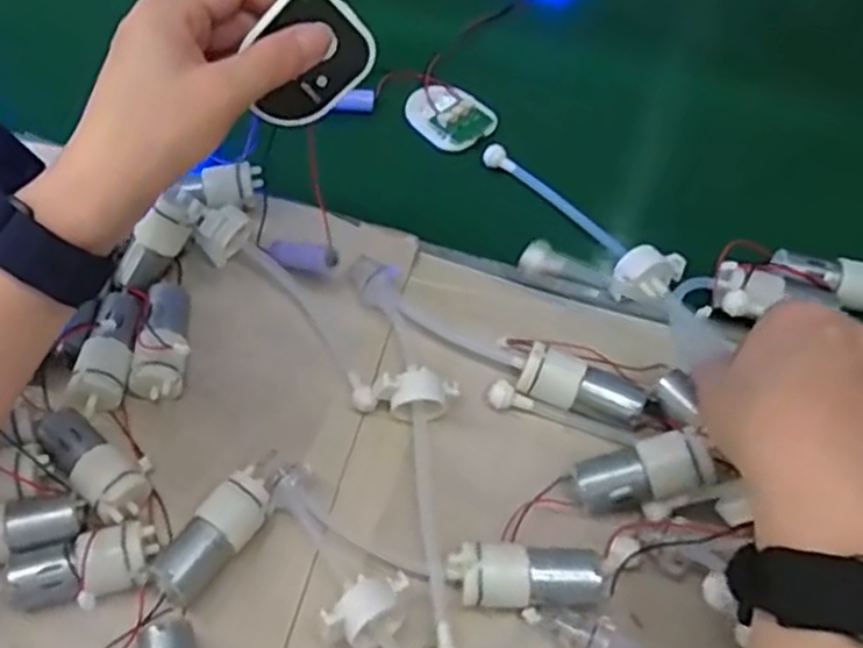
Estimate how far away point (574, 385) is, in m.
0.39
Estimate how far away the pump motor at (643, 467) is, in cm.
37.2
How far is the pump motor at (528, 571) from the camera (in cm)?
35.4
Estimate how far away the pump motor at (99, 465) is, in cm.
38.6
